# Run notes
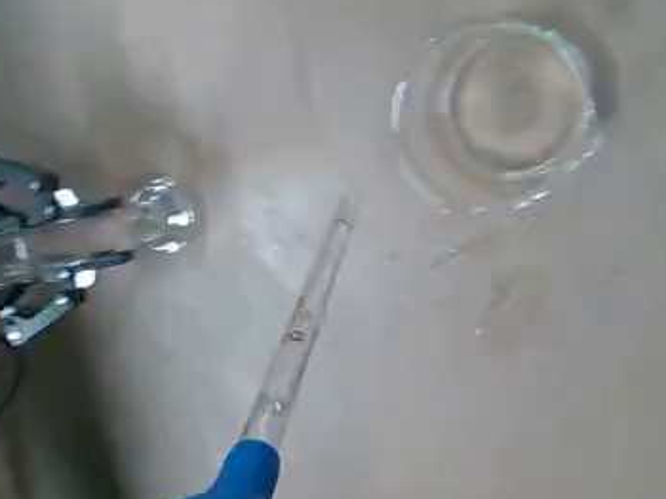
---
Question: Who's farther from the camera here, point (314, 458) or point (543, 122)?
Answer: Point (314, 458).

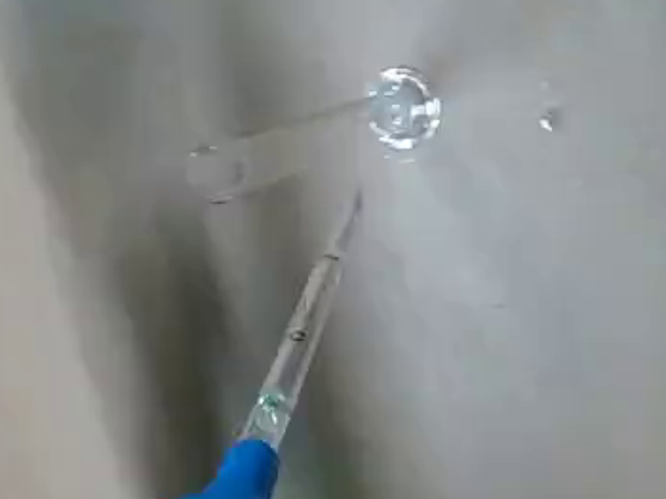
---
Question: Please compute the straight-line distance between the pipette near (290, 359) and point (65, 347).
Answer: 0.711 meters.

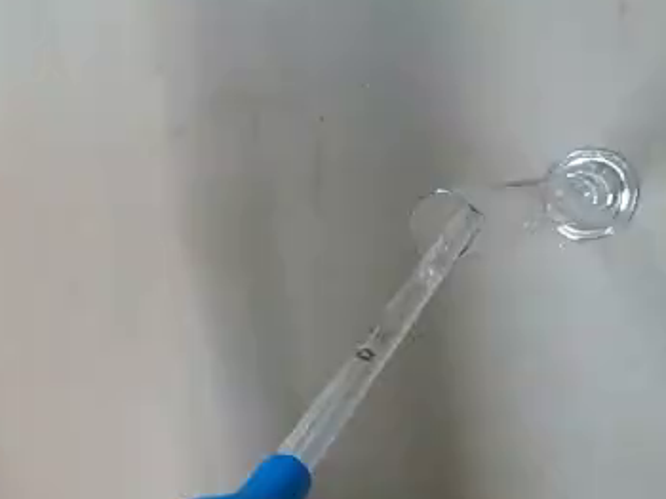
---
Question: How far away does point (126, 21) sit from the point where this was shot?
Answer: 0.724 meters.

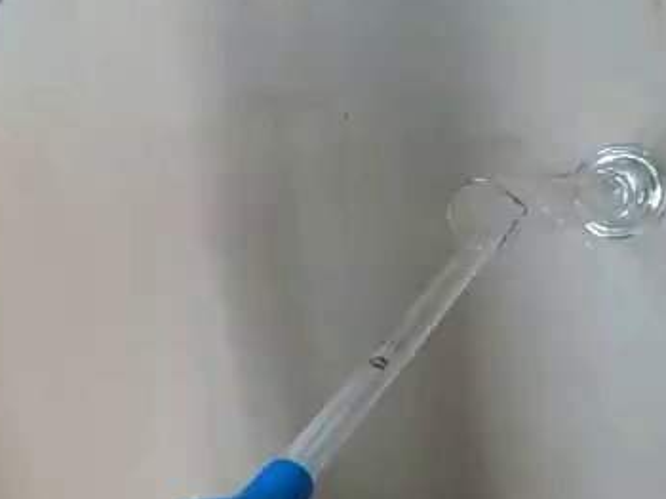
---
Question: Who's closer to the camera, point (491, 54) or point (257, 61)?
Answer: Point (491, 54).

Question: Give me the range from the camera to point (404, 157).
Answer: 0.593 meters.

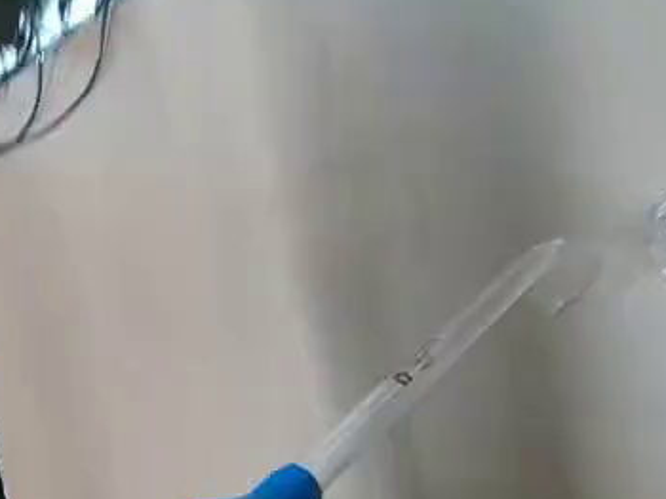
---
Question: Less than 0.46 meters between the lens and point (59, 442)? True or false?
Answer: False.

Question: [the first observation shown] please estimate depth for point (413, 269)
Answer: 0.522 meters.

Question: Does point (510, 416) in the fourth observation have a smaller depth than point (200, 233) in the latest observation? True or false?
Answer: True.

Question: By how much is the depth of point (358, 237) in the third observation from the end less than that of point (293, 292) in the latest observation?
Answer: 0.158 meters.

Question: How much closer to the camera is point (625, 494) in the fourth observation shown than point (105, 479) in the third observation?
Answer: 0.302 meters.

